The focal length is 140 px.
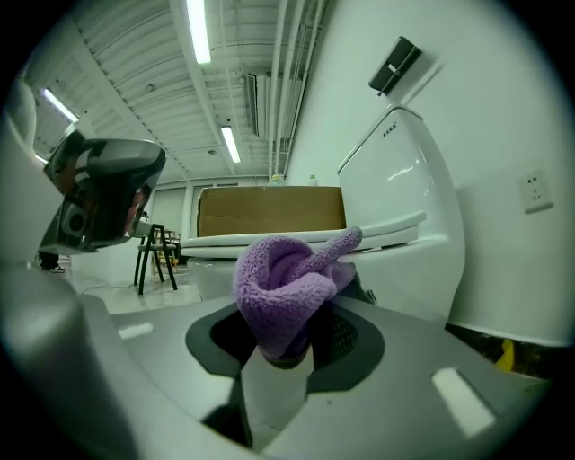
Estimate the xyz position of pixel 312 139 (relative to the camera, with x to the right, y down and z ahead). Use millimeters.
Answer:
(329, -1051, 1514)

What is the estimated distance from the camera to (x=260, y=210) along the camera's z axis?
52.5cm

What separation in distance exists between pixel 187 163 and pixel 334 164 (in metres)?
4.241

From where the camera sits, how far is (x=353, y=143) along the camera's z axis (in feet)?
2.476

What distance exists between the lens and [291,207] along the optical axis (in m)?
0.541

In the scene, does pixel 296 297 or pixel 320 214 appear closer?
pixel 296 297

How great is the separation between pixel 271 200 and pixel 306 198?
0.145 m

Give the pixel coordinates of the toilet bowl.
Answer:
[396, 261]

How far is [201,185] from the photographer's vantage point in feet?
13.522

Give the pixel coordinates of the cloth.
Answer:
(283, 283)

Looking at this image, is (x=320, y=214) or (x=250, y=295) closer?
(x=250, y=295)

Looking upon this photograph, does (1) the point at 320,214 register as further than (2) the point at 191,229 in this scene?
No

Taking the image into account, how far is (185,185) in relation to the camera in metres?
3.978

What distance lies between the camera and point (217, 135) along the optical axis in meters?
2.474

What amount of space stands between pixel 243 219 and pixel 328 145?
42.47 inches

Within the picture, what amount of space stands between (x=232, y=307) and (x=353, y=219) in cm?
47.8

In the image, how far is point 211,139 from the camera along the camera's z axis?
272.4cm

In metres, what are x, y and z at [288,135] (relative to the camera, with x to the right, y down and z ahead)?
(0.065, -1.858, 2.537)

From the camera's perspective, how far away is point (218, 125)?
7.684 feet
